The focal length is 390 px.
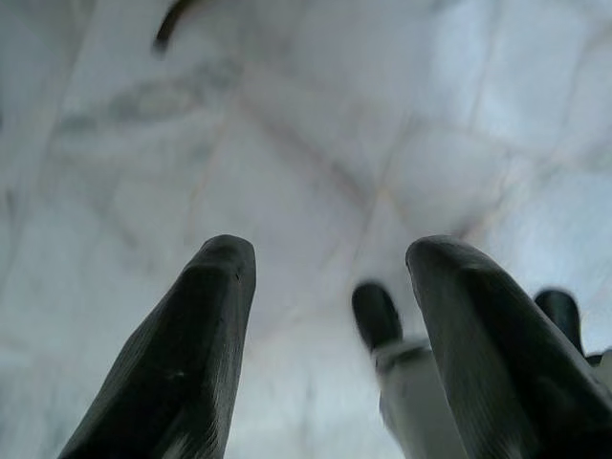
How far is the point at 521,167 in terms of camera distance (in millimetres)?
636

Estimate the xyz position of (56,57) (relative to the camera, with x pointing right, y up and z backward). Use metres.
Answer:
(-0.567, 0.386, -0.872)

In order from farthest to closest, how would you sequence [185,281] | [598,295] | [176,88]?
[176,88] → [598,295] → [185,281]

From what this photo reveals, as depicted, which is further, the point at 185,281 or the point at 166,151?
the point at 166,151

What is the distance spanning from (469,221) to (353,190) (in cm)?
19.9

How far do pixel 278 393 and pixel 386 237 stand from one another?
12.81 inches

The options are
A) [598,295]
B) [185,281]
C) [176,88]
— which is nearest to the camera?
[185,281]

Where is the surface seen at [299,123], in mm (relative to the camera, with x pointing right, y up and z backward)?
(-16, 185, -684)

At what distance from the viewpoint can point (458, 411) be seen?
0.255ft

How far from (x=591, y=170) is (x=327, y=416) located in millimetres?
592

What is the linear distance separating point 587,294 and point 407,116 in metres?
0.41

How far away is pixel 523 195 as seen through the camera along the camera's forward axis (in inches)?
24.95

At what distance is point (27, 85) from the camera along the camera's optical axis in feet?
2.88

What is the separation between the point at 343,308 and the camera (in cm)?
66.2

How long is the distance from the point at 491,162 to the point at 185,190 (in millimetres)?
534

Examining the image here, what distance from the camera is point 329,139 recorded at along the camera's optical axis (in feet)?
2.22

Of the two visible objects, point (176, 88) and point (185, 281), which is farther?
point (176, 88)

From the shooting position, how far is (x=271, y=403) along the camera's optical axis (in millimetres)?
671

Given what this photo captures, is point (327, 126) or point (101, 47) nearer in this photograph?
point (327, 126)

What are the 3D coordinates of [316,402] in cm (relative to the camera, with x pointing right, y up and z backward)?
(1.4, -29.5, -66.3)

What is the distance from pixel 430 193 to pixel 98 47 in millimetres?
771

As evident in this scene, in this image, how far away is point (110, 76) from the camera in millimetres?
829

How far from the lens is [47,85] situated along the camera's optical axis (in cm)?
87.0
